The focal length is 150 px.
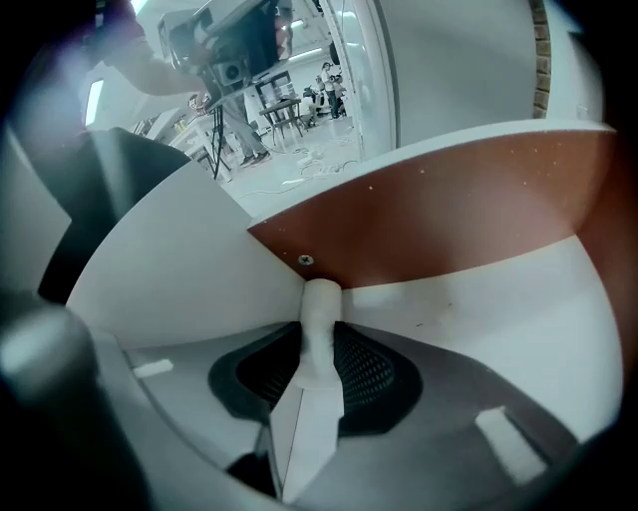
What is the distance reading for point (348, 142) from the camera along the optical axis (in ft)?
4.039

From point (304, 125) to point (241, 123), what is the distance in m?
1.641

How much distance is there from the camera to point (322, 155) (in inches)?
45.34

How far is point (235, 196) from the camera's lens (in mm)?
1126

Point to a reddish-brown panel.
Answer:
(449, 215)

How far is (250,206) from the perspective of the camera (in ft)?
3.005

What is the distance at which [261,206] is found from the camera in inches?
33.99

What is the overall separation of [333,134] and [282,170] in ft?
3.189

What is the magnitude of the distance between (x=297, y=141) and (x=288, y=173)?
1.139 metres

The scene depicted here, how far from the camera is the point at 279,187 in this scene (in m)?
0.954

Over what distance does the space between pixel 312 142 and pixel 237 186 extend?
995 mm

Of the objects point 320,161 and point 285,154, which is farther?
point 285,154

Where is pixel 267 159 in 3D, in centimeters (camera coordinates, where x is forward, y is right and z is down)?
(155.6, -60.5, -109.0)

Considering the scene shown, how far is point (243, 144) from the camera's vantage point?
146.1 cm

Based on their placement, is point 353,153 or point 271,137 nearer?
point 353,153

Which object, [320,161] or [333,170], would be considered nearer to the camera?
[333,170]

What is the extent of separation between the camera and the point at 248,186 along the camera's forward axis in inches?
45.87

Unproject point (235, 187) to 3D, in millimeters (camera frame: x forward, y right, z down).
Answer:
(1275, -800, -624)
